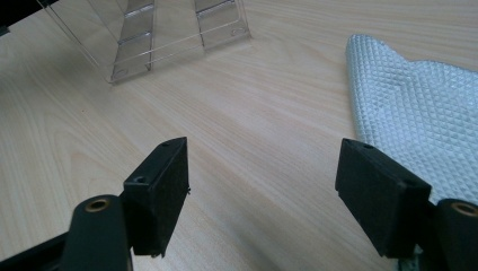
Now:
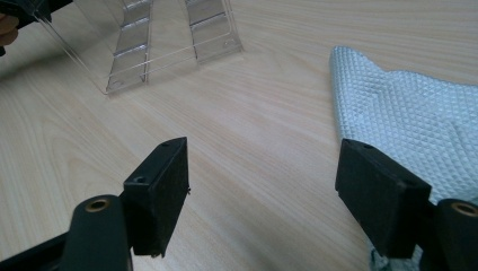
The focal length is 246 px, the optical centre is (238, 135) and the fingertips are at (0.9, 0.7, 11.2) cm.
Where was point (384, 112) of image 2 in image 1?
[408, 106]
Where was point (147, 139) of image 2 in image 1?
[151, 133]
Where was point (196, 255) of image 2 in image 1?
[205, 257]
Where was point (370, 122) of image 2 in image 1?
[392, 117]
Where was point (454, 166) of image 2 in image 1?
out of view
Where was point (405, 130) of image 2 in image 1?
[432, 125]
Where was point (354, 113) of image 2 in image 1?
[374, 107]
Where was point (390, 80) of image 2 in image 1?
[415, 71]
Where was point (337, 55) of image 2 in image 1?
[355, 45]
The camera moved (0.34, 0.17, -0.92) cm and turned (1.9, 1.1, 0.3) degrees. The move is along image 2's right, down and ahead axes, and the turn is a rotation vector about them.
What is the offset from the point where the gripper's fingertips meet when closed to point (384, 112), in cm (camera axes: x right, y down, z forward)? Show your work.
Same point in image 1: (408, 106)
Lens distortion: small
Corrected for the turn = (408, 106) rotated by (-1.9, -1.1, -0.3) degrees = (400, 114)
Disparity in x = 400 − 384 = 16 px
Pixels from centre = 400 − 238 = 162 px
Depth = (focal length × move right − pixels from centre × move ahead) ÷ disparity = (246 × 0.34 − 162 × (-0.92)) ÷ 16 = (83.64 − (-149.04)) ÷ 16 = 232.68 ÷ 16 = 14.5 cm
Right of the camera = (x − centre x) × depth ÷ focal length = (384 − 238) × 14.5 ÷ 246 = 8.6 cm
Down from the camera = (y − centre y) × depth ÷ focal length = (112 − 135) × 14.5 ÷ 246 = -1.4 cm
From the fingertips = (right, down, depth) − fingertips = (8.6, -1.4, 14.5) − (0.9, 0.7, 11.2) = (7.7, -2.1, 3.3) cm
Would the fingertips close on that exact spot? no
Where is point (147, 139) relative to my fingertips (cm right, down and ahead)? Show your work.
Same point in image 1: (151, 133)
Lens distortion: small
Corrected for the turn = (151, 133) rotated by (-1.9, -1.1, -0.3) degrees = (146, 142)
Disparity in y = 142 − 139 = 3 px, too small to triangulate
Depth ≈ 19.1 cm
Right of the camera = (x − centre x) × depth ÷ focal length = (147 − 238) × 19.1 ÷ 246 = -7.1 cm
Down from the camera = (y − centre y) × depth ÷ focal length = (139 − 135) × 19.1 ÷ 246 = 0.3 cm
From the fingertips = (right, down, depth) − fingertips = (-7.1, 0.3, 19.1) − (0.9, 0.7, 11.2) = (-8.0, -0.4, 7.9) cm
Would the fingertips close on that exact spot? no
